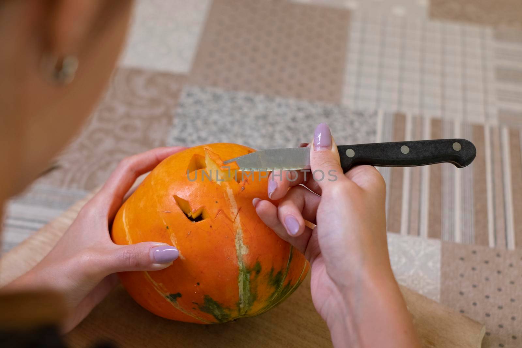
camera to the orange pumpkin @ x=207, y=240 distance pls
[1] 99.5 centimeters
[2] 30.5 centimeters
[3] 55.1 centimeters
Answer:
[3]
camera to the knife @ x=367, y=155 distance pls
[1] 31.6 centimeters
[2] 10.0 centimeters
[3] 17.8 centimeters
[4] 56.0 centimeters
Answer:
[4]
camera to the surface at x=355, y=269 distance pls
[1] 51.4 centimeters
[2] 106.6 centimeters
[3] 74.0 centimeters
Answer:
[1]
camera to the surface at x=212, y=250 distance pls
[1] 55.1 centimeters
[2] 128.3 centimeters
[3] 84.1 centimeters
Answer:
[1]
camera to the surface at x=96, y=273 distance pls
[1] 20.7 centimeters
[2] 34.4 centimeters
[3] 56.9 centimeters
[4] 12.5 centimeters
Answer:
[3]
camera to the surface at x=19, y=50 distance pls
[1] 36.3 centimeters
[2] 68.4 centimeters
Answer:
[1]
